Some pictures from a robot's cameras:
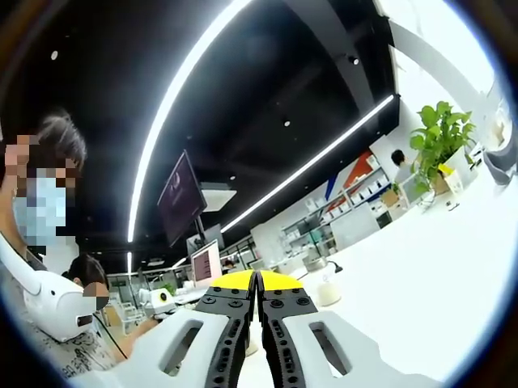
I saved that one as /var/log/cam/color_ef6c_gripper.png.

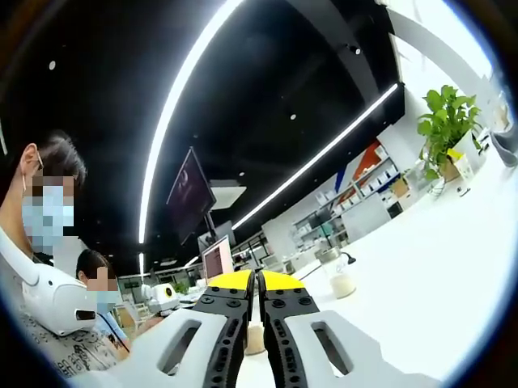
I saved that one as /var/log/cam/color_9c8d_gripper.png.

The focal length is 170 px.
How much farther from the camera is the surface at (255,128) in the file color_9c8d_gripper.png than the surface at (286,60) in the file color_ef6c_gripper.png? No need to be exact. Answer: 1.0 m.
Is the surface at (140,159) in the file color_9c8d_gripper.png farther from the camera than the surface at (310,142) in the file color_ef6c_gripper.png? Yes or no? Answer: No.
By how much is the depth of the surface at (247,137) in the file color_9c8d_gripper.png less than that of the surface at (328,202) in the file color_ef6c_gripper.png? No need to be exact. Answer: 2.1 m.
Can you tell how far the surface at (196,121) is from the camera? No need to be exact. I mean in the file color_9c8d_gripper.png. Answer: 2.2 m.
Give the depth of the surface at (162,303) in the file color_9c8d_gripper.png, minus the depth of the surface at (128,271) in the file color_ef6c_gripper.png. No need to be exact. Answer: -4.6 m.
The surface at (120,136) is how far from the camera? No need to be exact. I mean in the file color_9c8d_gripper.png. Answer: 1.8 m.
